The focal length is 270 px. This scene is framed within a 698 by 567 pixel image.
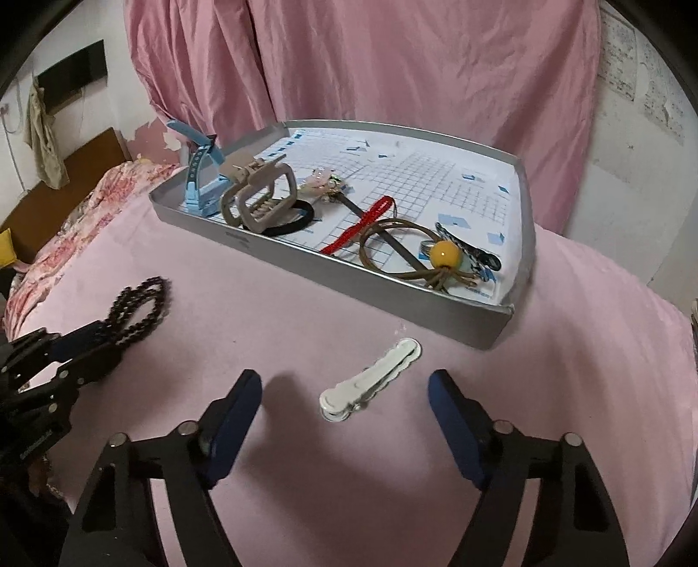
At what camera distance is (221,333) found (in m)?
0.146

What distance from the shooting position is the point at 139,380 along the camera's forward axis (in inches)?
4.99

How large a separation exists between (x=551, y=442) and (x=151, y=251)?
0.312 m

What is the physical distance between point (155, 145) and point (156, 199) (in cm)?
182.2

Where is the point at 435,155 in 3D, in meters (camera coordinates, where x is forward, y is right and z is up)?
(0.275, 0.110, 0.180)

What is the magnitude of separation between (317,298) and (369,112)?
0.738m

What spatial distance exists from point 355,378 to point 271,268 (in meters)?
0.098

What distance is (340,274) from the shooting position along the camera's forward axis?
139 millimetres

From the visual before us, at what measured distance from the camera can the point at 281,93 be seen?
58.6cm

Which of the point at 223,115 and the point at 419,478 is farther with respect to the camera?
the point at 223,115

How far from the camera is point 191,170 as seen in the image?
203 mm

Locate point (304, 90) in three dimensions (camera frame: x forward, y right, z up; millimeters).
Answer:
(603, -119, 633)

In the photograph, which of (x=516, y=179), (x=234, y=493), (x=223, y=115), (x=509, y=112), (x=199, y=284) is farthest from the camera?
(x=223, y=115)

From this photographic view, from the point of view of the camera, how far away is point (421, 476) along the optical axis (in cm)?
9.3

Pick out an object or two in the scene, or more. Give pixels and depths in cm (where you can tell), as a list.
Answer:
- pink curtain (392, 65)
- grey tray (349, 283): 14.2 cm
- white hair clip (371, 384): 11.7 cm

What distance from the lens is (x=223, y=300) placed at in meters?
0.162

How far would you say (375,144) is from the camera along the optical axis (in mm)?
304

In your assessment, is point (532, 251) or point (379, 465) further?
point (532, 251)
